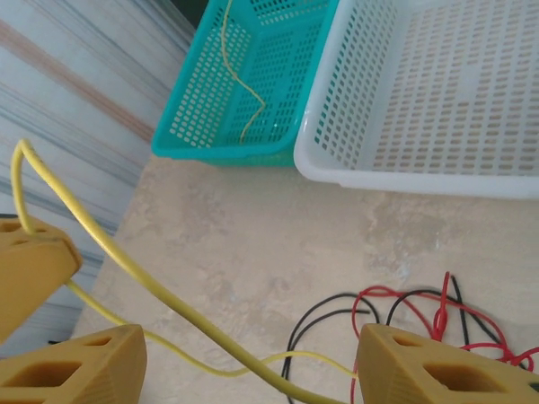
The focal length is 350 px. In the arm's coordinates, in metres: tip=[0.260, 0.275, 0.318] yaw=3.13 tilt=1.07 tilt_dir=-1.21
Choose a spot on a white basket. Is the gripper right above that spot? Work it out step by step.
White basket: pixel (424, 102)
Going straight down, the gripper lands at: (443, 384)
Gap right in the picture ≈ 0.050 m, after correcting for the viewing angle (in raw pixels, the point is left of the landing spot)
Gap up in the picture ≈ 0.301 m
Picture right, in the arm's axes = (cos(yaw), sin(yaw)) = (cos(3.13), sin(3.13)) = (-1.000, 0.012)
Picture up, in the arm's axes = (-sin(yaw), cos(yaw)) = (-0.012, -1.000)
Move = gap right × picture right + gap up × picture up = 0.050 × (-1.000, 0.012) + 0.301 × (-0.012, -1.000) = (-0.054, -0.300) m
Target = tip + move = (0.260, 0.275) + (-0.054, -0.300) = (0.206, -0.025) m
Length of the move = √((-0.054)² + (-0.300)²) = 0.305 m
Lined up (within 0.02 m)? 0.305 ≥ 0.02, so no
